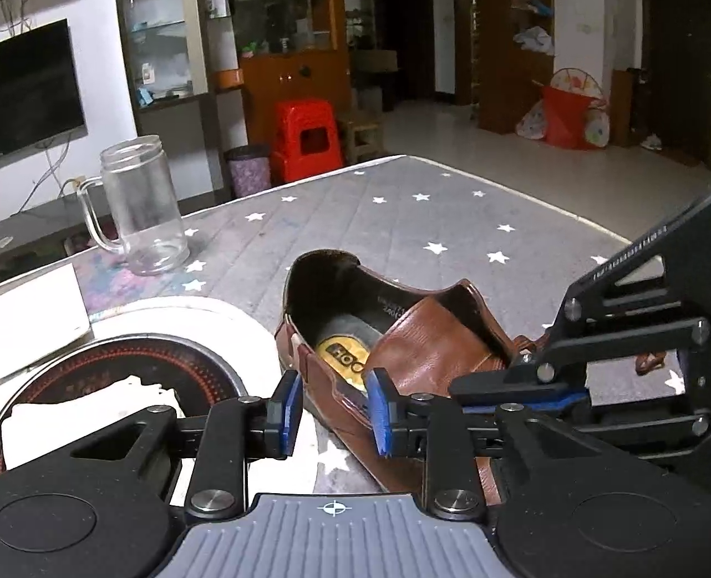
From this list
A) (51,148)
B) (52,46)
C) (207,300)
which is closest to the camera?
(207,300)

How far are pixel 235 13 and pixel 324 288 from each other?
2.411m

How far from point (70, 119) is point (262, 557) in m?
2.351

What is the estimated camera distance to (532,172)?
267.6 centimetres

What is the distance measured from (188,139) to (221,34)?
0.607 metres

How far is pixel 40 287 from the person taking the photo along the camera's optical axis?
1.274 ft

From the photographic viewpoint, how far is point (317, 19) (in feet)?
7.461

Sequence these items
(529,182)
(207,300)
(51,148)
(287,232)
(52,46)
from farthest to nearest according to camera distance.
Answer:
(529,182) > (51,148) > (52,46) > (287,232) > (207,300)

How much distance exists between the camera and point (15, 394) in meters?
0.264

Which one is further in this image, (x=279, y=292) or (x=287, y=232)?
(x=287, y=232)

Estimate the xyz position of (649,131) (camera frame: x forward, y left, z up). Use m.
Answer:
(3.362, -3.150, 1.637)

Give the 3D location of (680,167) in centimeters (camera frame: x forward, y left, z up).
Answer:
(304.7, -324.5, 117.0)

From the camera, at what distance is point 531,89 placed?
342.3 cm

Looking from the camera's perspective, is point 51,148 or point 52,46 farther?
point 51,148

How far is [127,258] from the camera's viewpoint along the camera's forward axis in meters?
0.407

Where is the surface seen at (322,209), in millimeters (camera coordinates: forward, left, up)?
(531, 42, 103)

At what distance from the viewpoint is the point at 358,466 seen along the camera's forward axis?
0.226 m

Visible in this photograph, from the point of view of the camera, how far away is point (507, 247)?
434mm

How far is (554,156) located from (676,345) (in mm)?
3435

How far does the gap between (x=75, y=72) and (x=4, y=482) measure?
7.574 ft

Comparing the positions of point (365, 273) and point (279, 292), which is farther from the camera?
point (279, 292)

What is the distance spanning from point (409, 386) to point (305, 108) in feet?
7.149

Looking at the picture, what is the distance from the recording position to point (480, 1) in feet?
9.928
